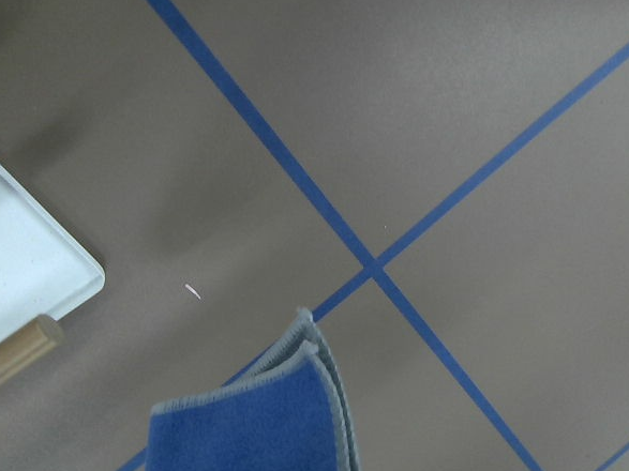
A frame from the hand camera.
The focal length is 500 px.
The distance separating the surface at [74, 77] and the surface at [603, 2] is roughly 34.8 cm.
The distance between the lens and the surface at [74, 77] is 27.0 cm.
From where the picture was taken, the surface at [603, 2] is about 34.5 cm away.
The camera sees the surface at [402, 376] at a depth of 41.1 cm.
